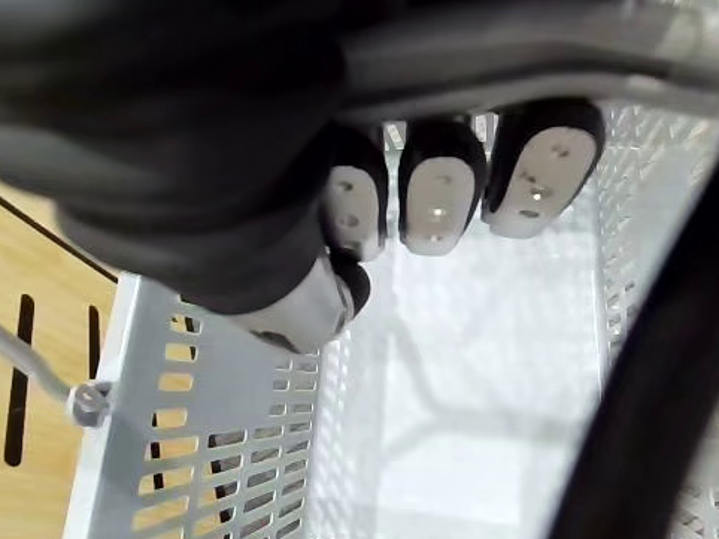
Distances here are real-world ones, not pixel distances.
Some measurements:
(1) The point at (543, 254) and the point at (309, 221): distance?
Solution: 30.0 centimeters
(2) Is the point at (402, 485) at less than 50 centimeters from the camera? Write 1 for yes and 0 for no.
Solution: 1
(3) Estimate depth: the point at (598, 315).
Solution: 31.7 centimeters
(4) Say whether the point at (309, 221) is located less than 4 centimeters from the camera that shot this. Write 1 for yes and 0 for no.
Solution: 0
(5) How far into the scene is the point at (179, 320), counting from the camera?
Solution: 22.6 centimeters
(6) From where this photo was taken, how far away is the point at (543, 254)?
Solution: 33.8 centimeters
